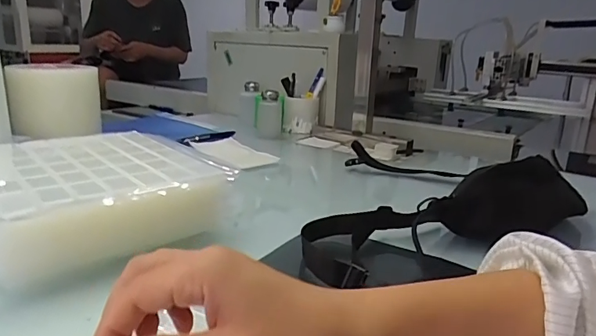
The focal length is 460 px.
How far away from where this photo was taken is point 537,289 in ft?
0.957

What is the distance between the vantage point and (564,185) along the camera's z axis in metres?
0.619

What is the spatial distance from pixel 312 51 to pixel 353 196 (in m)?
0.575

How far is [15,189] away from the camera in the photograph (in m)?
0.440

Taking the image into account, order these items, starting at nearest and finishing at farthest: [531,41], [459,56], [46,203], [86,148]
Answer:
[46,203] < [86,148] < [459,56] < [531,41]

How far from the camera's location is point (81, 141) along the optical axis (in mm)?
624

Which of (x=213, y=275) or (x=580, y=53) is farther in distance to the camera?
(x=580, y=53)

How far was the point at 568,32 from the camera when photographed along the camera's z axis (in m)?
1.658

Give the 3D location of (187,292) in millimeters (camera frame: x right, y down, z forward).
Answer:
(-53, 60, 222)

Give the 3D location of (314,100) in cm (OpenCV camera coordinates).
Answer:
(4.4, -18.2, 123.7)

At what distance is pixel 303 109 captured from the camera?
3.994ft

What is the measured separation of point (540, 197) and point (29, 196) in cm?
57.9

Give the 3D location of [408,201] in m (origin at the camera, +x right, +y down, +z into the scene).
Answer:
(0.210, 0.064, 0.879)

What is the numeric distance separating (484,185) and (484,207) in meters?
0.026

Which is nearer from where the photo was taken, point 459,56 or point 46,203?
point 46,203

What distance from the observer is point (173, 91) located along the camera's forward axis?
1.974 m

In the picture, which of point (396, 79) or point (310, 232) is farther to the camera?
point (396, 79)

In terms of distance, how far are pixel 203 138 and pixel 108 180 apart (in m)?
0.604

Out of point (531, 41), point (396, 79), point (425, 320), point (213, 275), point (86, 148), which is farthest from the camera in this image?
point (396, 79)

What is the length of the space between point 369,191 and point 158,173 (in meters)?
0.484

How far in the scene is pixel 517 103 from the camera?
143.1 cm

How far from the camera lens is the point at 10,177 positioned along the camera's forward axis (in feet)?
1.523

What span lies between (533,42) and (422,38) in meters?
0.484
